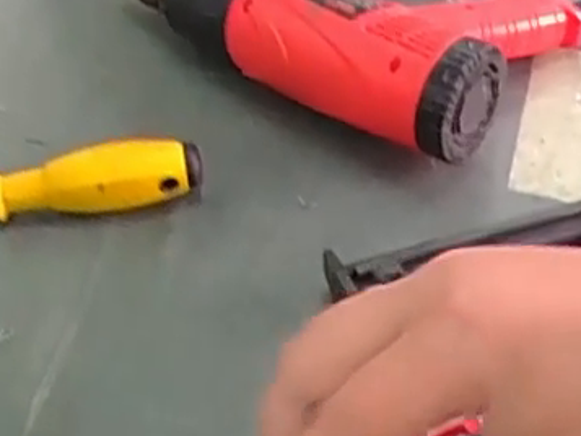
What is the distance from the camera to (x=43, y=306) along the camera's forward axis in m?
0.516

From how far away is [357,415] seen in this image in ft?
0.908

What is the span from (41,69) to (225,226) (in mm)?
192

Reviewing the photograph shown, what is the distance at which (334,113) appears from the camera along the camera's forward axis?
0.591 metres

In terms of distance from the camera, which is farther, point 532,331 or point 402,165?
point 402,165

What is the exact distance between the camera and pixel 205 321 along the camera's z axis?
0.514 metres

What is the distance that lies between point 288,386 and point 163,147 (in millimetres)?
276

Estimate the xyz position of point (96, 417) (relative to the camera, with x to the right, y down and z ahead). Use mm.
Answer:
(-86, 89, 474)

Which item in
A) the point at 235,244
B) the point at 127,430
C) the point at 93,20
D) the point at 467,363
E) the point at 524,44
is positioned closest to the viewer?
the point at 467,363

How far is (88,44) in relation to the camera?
69.4 centimetres

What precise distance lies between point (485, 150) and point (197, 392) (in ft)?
0.757

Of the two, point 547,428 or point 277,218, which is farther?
point 277,218

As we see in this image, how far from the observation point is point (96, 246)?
54.4cm

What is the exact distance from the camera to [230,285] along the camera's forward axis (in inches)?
20.95

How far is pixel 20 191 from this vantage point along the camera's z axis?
55.3 cm

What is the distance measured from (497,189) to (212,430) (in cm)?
21.6

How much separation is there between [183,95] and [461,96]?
0.193 metres

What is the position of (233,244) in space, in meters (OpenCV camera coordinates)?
(-0.030, 0.014, 0.553)

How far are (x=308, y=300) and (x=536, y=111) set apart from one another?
7.71 inches

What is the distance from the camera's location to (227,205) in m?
0.578

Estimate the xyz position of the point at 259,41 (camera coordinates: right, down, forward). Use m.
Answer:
(-0.018, -0.102, 0.594)

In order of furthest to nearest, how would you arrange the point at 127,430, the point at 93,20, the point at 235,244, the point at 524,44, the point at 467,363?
1. the point at 93,20
2. the point at 524,44
3. the point at 235,244
4. the point at 127,430
5. the point at 467,363

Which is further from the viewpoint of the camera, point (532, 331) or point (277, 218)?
point (277, 218)
